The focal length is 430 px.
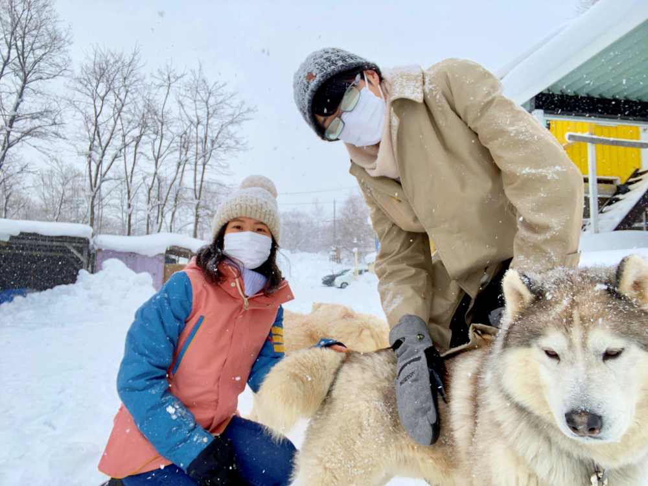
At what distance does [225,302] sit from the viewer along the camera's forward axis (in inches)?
97.7

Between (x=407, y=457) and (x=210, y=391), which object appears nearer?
(x=407, y=457)

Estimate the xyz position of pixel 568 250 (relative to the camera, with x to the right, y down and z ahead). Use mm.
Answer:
(969, 30, 1687)

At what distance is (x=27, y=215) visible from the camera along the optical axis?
1885 inches

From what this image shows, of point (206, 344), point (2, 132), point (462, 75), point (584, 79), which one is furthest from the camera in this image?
point (2, 132)

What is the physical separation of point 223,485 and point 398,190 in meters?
1.78

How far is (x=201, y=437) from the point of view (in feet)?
7.22

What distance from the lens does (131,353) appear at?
221cm

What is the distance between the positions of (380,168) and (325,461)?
1436 mm

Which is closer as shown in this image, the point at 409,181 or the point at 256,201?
the point at 409,181

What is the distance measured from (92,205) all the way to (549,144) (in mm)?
24753

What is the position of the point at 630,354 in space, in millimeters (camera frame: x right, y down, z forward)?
(936, 340, 1301)

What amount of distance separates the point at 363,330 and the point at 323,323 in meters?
0.52

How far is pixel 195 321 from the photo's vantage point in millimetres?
2395

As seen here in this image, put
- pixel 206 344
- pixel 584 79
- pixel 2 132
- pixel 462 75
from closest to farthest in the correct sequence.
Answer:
pixel 462 75, pixel 206 344, pixel 584 79, pixel 2 132

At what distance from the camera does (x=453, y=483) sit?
185 centimetres

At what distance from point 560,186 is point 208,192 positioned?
26.2m

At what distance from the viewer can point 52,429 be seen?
3.92 meters

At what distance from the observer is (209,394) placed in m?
2.41

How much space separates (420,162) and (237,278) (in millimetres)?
1273

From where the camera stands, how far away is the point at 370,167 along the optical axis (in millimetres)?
2223

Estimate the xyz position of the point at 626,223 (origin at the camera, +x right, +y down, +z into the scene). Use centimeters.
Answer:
(527, -34, 742)
